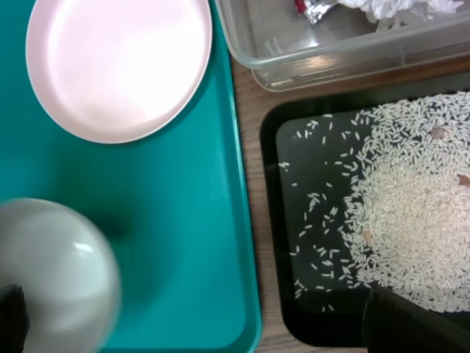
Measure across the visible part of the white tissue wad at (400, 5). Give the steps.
Real span ≈ 7.0 cm
Edge pixels: (346, 5), (458, 5)
Span in the image = 458 - 346 = 112 px
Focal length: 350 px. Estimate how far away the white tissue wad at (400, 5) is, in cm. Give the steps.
Depth = focal length * real span / span in the image = 350 * 7.0 / 112 = 21.9 cm
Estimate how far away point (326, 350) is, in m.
0.299
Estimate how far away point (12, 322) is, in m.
0.088
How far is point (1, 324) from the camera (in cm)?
8.3
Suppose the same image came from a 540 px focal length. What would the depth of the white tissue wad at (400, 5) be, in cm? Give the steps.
Depth = focal length * real span / span in the image = 540 * 7.0 / 112 = 33.8 cm
